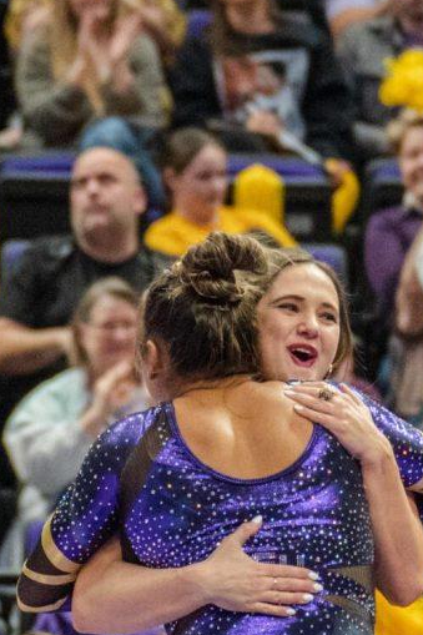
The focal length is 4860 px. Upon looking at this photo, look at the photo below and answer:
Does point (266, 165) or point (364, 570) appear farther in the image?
point (266, 165)

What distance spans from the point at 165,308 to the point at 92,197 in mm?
8311

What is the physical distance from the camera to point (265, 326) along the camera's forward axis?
7.55m

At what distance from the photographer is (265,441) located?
24.1ft

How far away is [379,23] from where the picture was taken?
60.8 feet

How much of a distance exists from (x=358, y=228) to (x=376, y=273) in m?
1.03

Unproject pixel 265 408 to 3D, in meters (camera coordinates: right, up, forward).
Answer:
(0.08, -0.14, 7.37)

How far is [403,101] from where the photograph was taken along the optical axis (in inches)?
703

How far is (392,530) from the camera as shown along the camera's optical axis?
293 inches

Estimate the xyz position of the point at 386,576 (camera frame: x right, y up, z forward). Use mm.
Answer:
(271, -402, 7515)

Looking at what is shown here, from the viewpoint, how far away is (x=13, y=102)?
767 inches

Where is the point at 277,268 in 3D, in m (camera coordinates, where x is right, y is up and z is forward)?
(0.10, 0.08, 7.58)

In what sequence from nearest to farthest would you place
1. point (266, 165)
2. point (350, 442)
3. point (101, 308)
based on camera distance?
point (350, 442), point (101, 308), point (266, 165)

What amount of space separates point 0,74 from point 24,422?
4.83 m

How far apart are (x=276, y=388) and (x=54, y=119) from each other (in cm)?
1017

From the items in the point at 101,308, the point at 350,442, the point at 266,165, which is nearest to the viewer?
the point at 350,442

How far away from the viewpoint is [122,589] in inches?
289

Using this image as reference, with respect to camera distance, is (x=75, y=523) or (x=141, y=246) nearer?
(x=75, y=523)

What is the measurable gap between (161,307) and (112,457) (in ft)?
0.88

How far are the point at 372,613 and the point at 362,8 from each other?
1160 cm

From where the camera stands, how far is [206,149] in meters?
16.1

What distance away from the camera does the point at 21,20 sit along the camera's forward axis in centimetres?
1816
